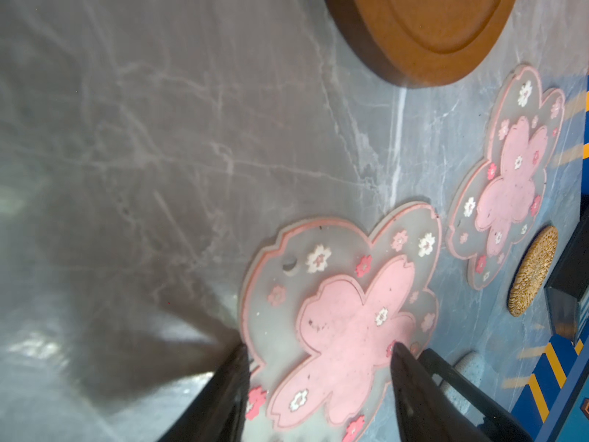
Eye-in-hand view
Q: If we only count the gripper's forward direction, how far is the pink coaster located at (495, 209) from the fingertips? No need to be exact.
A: 0.10 m
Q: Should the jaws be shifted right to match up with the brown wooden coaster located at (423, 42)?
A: yes
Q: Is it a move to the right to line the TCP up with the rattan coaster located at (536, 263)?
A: yes
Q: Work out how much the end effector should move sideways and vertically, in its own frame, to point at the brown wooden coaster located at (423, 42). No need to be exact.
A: right by 0.04 m and up by 0.10 m
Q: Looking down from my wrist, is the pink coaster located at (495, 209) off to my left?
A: no
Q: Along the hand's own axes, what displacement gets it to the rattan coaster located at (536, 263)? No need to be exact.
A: right by 0.25 m, down by 0.08 m and forward by 0.17 m
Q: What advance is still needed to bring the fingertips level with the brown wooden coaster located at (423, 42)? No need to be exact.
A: 0.04 m
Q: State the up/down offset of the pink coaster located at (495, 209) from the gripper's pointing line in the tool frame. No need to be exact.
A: up by 0.01 m
